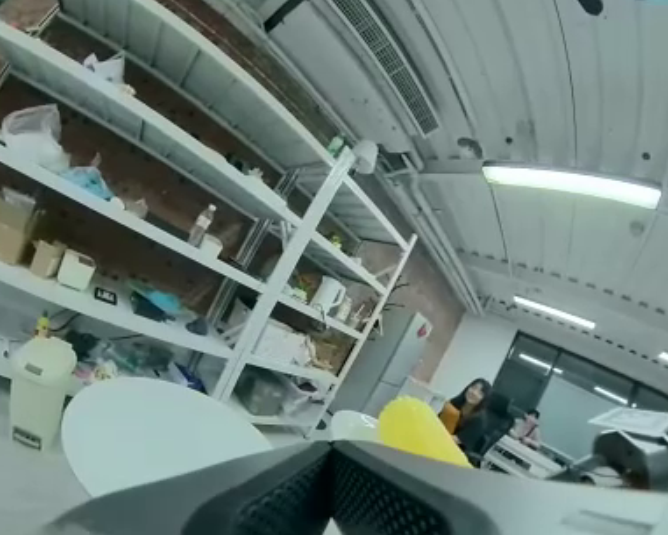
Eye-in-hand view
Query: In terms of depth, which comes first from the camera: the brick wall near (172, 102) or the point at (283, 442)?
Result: The nearer one is the brick wall near (172, 102).
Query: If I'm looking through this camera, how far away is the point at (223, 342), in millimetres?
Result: About 1375 millimetres from the camera.
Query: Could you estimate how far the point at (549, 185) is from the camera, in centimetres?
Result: Roughly 147.4 centimetres from the viewpoint.
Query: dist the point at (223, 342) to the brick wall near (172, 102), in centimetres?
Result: The distance is about 151.0 centimetres.
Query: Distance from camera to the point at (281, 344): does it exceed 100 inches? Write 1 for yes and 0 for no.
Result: 0
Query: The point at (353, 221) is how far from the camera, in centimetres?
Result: Somewhere near 225.7 centimetres.
